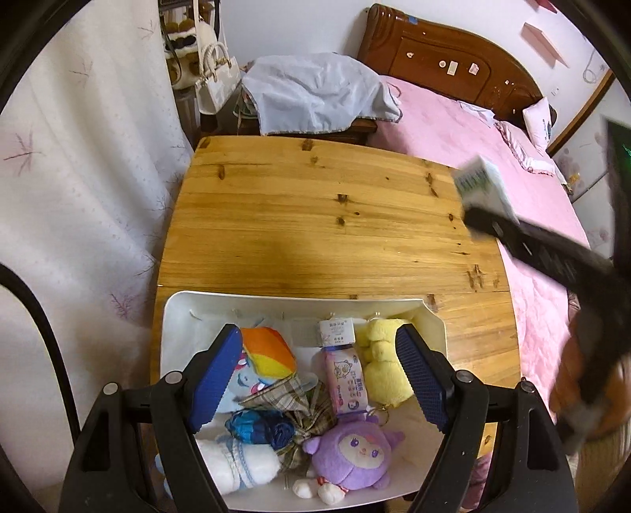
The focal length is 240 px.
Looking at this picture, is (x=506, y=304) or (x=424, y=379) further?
(x=506, y=304)

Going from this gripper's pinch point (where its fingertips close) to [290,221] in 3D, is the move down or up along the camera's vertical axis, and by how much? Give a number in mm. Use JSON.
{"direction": "up", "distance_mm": 98}

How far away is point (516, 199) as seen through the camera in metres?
0.80

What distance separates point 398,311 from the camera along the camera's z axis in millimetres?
286

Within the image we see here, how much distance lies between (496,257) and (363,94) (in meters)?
0.66

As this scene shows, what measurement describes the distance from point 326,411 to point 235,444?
0.11 metres

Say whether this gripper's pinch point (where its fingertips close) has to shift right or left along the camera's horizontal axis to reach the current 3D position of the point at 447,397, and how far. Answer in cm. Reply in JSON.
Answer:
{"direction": "right", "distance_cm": 4.5}

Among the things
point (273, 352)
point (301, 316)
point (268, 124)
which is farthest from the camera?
point (268, 124)

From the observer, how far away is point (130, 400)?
0.06 meters

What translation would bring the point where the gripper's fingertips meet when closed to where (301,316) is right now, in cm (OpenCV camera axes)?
(-1.7, 2.9, 16.2)

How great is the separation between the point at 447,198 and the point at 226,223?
0.47m

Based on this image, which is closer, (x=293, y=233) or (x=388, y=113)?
(x=293, y=233)

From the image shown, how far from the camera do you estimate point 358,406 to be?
0.24m

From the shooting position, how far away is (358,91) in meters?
0.65

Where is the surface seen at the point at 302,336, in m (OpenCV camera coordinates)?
(-0.017, 0.090, 0.293)

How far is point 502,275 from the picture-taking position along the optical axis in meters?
0.44

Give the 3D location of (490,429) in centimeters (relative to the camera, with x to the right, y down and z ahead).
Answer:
(33.8, 32.1, 29.1)

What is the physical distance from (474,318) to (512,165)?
105.5 cm

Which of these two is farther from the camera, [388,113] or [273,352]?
[388,113]

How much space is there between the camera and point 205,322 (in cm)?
27.1

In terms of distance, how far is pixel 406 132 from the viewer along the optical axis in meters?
0.70

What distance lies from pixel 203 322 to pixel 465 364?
0.41 m

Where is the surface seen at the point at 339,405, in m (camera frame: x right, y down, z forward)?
(0.026, 0.159, 0.240)

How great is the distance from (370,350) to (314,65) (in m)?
0.87

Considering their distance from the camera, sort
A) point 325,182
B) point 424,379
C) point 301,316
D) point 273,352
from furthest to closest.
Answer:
point 325,182 → point 301,316 → point 273,352 → point 424,379

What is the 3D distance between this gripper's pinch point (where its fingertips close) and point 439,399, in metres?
0.08

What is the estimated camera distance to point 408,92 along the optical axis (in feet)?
2.62
